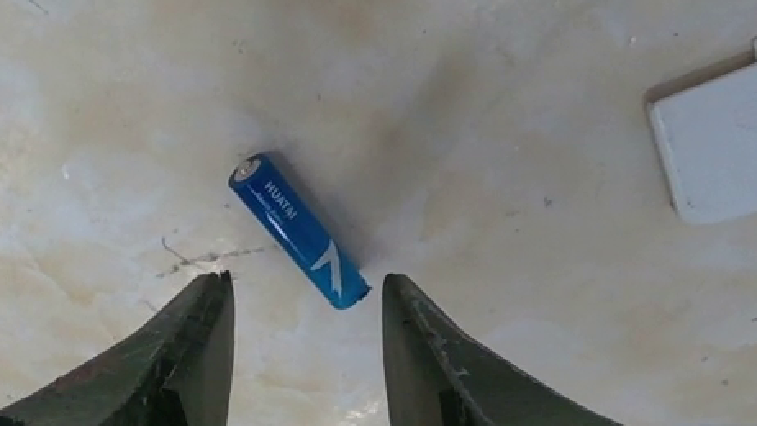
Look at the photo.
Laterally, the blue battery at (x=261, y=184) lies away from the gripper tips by 1 cm to the left.
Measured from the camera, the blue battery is 15 cm away.
